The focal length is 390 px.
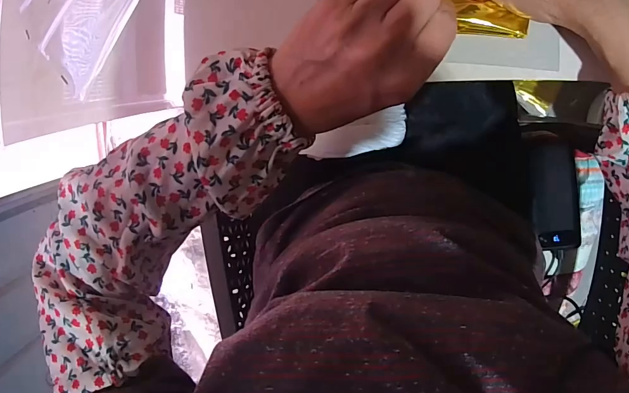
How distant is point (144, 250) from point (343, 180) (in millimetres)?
243

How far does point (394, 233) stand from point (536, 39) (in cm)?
19.2

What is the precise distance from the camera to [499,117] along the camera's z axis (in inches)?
15.42

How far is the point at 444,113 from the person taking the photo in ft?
1.336

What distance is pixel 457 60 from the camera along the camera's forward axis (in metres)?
0.228

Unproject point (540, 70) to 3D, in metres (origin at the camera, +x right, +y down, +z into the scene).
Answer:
(0.145, -0.083, 0.214)

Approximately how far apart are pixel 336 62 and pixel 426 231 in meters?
0.184

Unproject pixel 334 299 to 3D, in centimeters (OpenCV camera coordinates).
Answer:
(1.3, 7.4, 27.3)

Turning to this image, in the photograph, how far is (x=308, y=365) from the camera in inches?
8.96

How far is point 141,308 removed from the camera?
258mm

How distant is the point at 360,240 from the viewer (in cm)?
32.8

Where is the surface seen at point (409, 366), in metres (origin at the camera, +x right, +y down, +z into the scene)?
(0.053, 0.103, 0.212)

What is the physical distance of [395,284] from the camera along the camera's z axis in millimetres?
299

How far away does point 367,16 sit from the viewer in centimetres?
17.3

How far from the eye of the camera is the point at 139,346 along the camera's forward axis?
0.755 ft
